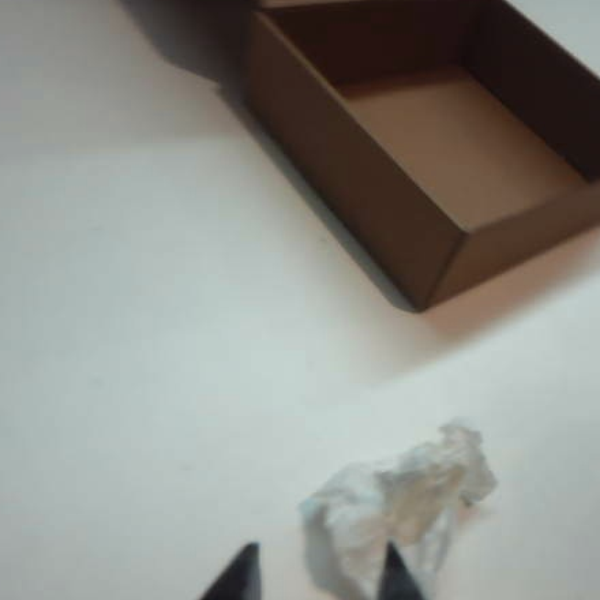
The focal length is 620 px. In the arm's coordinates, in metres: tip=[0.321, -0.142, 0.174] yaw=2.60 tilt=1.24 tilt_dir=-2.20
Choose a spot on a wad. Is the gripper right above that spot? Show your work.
Wad: pixel (405, 502)
Going straight down, the gripper lands: below the image
Offset right in the image ≈ 0.047 m
Offset up in the image ≈ 0.071 m
Image right, in the arm's axes = (cos(yaw), sin(yaw)) = (cos(2.60), sin(2.60)) = (-0.857, 0.516)
Image up, in the arm's axes = (-sin(yaw), cos(yaw)) = (-0.516, -0.857)
Move = offset right × image right + offset up × image up = 0.047 × (-0.857, 0.516) + 0.071 × (-0.516, -0.857) = (-0.077, -0.037) m
Target = tip + move = (0.321, -0.142) + (-0.077, -0.037) = (0.244, -0.179) m
Length of the move = √((-0.077)² + (-0.037)²) = 0.085 m
Lined up (within 0.02 m)? 0.085 ≥ 0.02, so no
